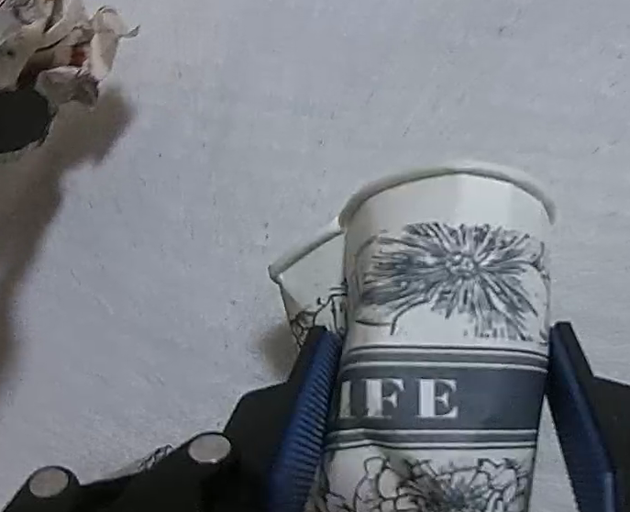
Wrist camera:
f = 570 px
Q1. How far is the paper cup at (445, 401) from where the picture was taken?
A: 0.094 m B: 0.064 m
A1. A: 0.094 m

Q2. Find the distance between the paper cup at (445, 401) and the surface at (7, 286).
A: 0.122 m B: 0.208 m
A2. B: 0.208 m

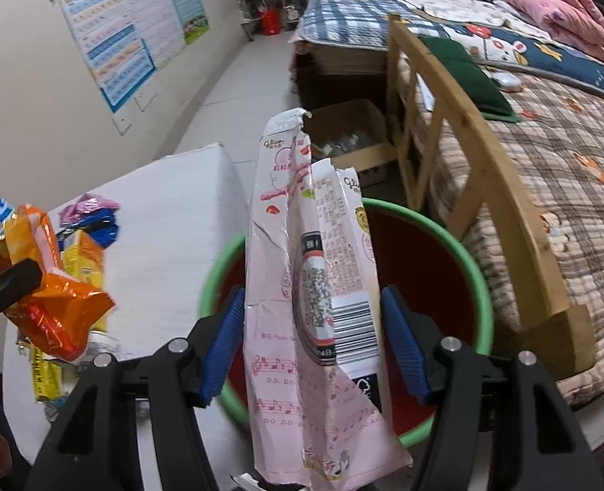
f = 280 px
Q3. How far is the surface at (107, 196) from where the picture was taken?
A: 0.401 m B: 0.580 m C: 0.277 m D: 0.839 m
A3. A: 0.401 m

Q4. Find the distance between the surface at (509, 179) and the surface at (484, 88).
A: 0.389 m B: 0.629 m C: 0.149 m D: 0.240 m
A4. A: 0.389 m

